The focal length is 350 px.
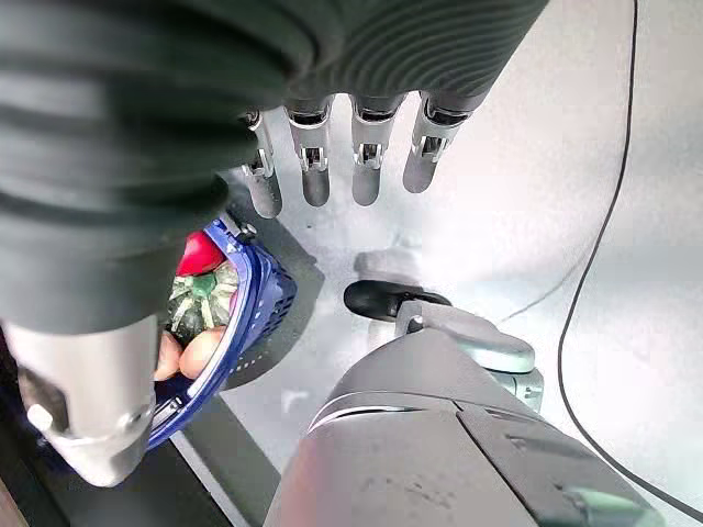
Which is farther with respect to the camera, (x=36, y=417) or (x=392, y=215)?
(x=392, y=215)

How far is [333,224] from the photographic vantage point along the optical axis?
0.614 metres

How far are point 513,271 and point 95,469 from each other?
23.90 inches

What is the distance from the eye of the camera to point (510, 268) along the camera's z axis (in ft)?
1.887

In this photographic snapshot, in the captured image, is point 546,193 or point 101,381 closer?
point 101,381

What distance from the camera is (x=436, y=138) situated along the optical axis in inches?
5.94

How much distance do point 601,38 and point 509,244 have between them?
33.9 cm

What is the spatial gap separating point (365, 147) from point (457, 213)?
1.526 ft

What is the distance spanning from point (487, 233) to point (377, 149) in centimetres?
47.4

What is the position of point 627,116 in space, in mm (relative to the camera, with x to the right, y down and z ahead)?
(451, -251, 534)

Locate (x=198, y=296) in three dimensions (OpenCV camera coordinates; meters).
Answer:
(-0.181, 0.023, 0.461)

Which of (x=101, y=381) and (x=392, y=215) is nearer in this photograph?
(x=101, y=381)

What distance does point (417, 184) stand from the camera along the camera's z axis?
188 millimetres

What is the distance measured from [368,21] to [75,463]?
0.363 ft

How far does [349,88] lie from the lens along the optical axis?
8.2cm

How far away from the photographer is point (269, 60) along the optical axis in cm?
5.1

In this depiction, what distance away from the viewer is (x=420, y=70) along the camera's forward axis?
8.0 centimetres

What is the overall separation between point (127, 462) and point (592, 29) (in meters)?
0.766

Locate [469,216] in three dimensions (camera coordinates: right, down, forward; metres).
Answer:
(0.225, -0.106, 0.582)

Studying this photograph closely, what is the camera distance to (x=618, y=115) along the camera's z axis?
1.757ft

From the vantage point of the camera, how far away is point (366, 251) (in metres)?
0.610
